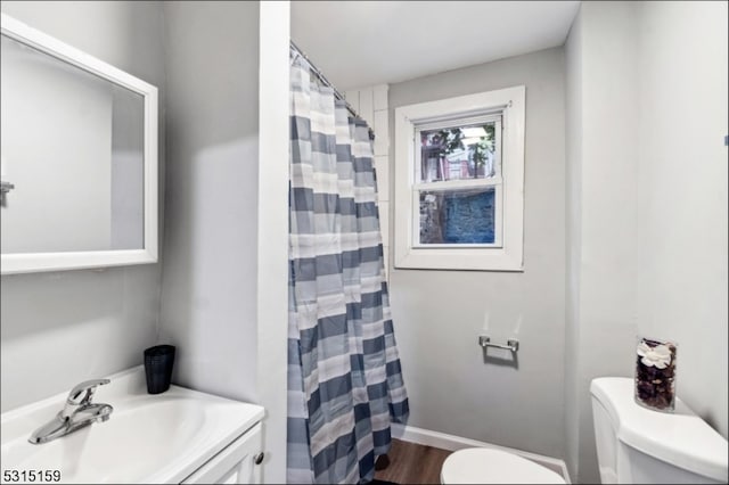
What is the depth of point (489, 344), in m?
1.681
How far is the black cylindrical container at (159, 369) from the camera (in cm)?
88.8
